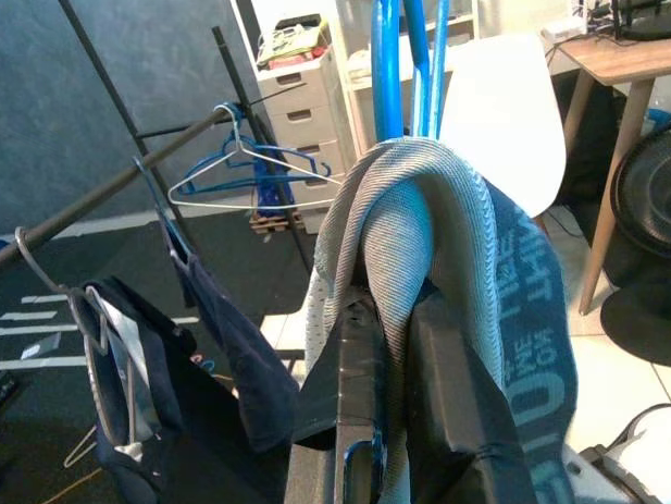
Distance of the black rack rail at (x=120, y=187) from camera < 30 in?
yes

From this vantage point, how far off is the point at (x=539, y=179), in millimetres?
1096

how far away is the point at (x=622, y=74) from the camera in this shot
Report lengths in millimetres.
904

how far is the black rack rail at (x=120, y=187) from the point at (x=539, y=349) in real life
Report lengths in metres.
0.577

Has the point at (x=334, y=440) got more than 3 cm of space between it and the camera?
yes

